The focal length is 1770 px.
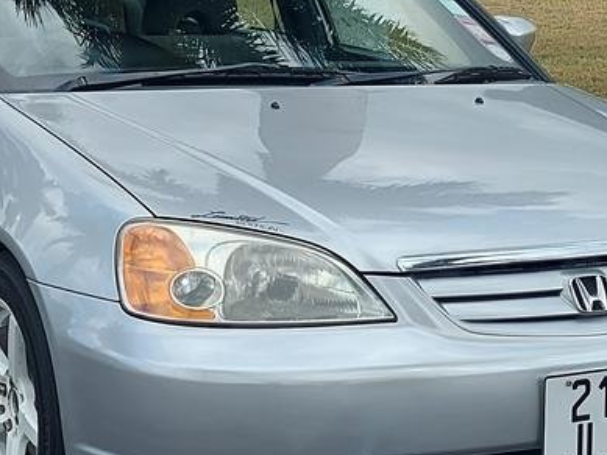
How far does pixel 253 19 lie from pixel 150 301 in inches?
61.0

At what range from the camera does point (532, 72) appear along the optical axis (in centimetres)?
489

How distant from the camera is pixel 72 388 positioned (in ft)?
11.6

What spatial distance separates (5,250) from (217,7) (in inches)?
48.4

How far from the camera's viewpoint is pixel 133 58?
176 inches

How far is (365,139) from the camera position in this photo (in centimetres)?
400

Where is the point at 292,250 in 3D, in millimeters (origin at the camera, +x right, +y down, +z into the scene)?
(-19, 44, 3439)

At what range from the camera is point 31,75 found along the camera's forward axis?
4.29 meters

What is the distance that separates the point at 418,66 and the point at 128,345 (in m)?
1.60

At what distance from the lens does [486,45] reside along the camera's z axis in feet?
16.3

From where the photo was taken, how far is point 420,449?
3341mm

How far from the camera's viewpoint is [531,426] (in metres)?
3.38

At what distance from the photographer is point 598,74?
38.8 feet

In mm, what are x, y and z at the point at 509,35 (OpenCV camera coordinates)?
(592, -552, 5053)

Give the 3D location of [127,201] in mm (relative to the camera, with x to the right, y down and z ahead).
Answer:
(-349, -51, 3569)
